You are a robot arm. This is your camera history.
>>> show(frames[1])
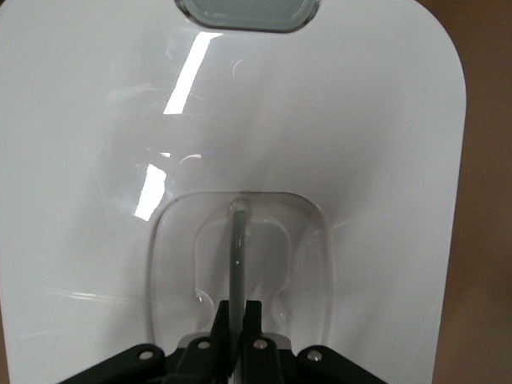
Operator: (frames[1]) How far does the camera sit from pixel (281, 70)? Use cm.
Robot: 16.7
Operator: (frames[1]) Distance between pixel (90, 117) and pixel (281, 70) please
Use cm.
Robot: 9.8
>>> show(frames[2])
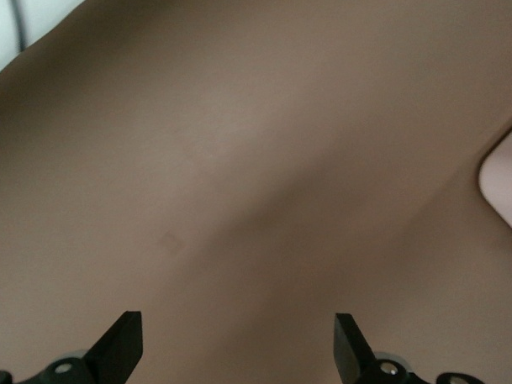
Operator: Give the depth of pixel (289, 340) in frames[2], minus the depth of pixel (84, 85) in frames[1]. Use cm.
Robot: 24.8
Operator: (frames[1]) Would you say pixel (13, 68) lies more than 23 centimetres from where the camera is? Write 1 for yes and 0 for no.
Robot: 0
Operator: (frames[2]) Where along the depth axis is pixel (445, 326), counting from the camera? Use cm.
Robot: 40.5
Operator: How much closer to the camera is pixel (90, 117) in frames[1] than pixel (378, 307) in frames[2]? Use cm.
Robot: 24.3
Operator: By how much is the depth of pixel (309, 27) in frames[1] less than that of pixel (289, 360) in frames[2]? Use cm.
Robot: 24.2
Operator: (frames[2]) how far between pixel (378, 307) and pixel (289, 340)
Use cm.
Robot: 12.1
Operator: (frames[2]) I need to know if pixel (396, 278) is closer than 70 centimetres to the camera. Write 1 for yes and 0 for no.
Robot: 1
